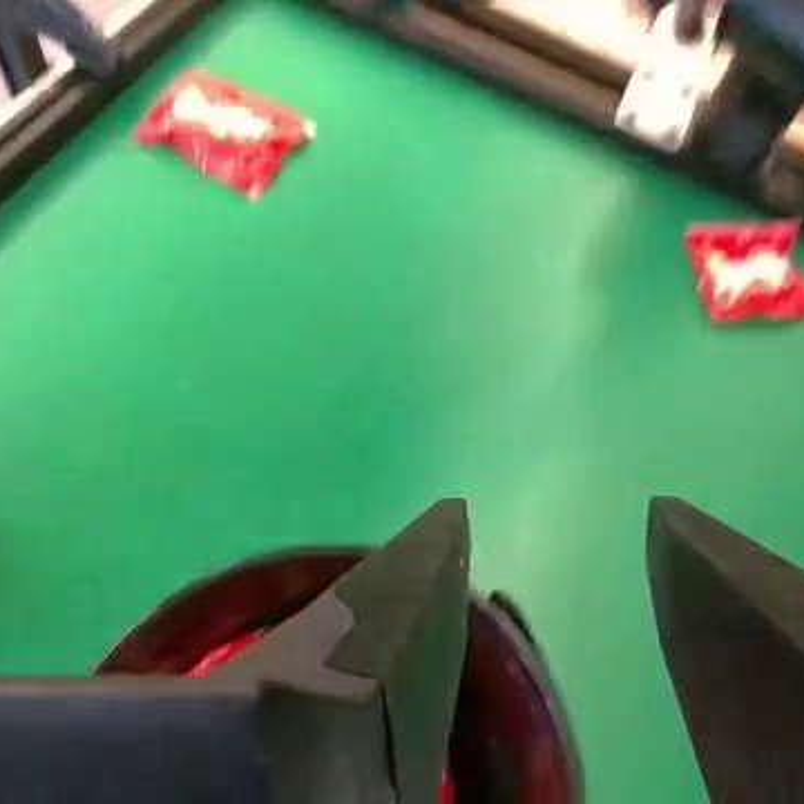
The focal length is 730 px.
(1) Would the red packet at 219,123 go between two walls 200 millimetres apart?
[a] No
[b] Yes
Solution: b
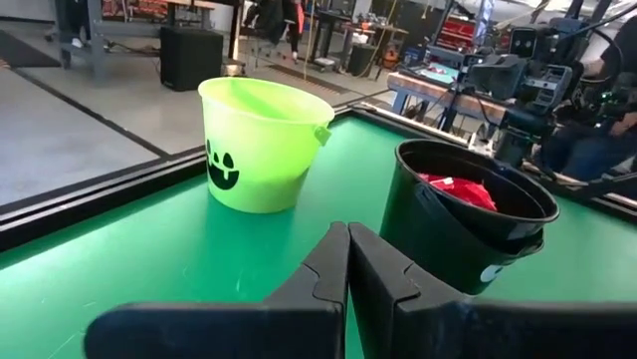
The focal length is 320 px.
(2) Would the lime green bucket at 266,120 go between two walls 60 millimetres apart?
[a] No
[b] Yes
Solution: a
